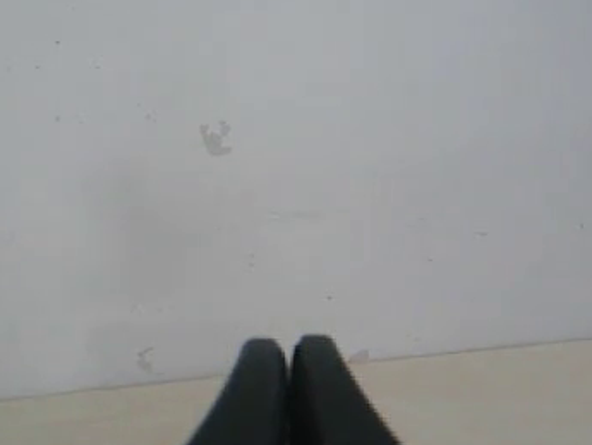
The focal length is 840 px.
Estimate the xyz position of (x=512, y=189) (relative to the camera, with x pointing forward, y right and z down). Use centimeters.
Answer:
(69.0, 17.6, -2.7)

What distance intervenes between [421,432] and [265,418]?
596 mm

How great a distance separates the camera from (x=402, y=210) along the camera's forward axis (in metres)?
0.715

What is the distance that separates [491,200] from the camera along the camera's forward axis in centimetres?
69.7

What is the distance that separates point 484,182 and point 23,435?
0.490 m

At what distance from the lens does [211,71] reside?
700 mm

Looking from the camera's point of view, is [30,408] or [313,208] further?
[30,408]

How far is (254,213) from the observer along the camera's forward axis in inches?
29.30

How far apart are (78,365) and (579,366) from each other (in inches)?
18.51

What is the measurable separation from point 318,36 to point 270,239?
187 millimetres

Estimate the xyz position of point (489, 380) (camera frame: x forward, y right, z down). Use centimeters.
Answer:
(70.8, 15.9, 12.9)

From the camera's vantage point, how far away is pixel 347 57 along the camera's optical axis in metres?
0.673

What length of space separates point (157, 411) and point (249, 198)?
0.725 feet

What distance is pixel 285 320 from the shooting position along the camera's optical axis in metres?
0.780

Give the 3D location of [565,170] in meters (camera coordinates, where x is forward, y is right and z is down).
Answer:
(0.675, 0.215, -0.041)

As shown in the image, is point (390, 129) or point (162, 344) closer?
point (390, 129)

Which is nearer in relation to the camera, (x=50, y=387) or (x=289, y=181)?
(x=289, y=181)

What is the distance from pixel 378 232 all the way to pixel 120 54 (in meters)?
0.267

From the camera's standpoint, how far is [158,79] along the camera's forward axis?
71.3cm

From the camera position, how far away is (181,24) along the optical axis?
0.690 m

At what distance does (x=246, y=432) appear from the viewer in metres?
0.090
